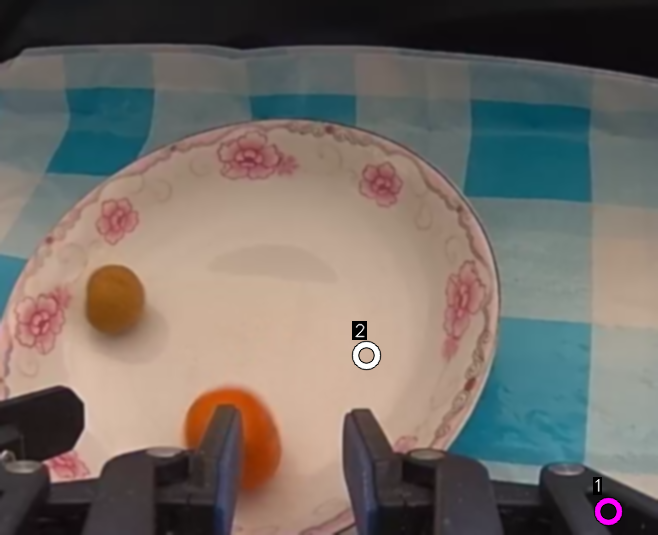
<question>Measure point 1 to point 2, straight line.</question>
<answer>roughly 0.146m</answer>
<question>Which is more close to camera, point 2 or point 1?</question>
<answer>point 1</answer>
